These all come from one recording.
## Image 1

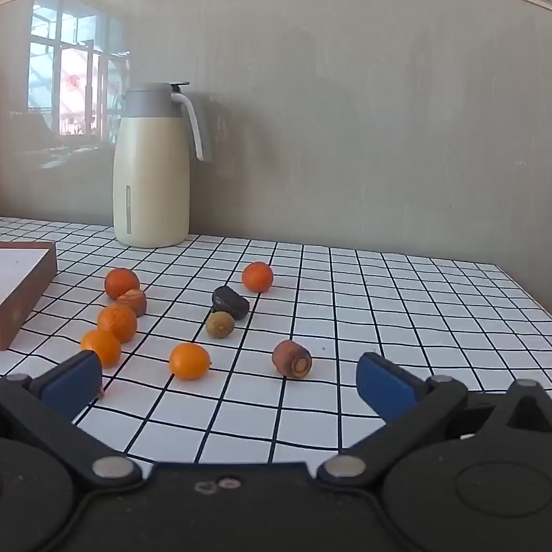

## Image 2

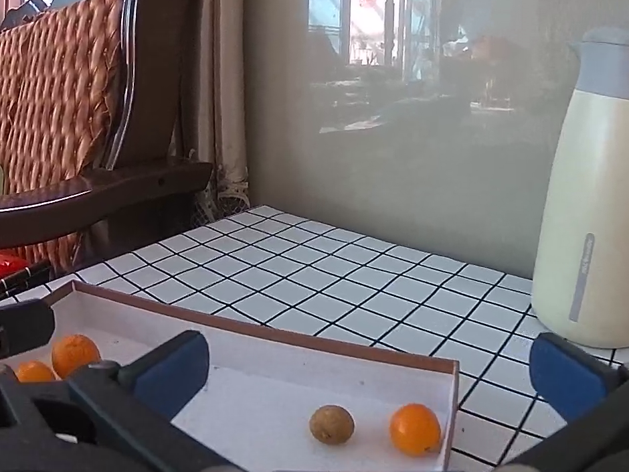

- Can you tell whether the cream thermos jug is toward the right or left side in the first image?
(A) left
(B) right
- (A)
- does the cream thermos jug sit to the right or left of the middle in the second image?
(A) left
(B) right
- (B)
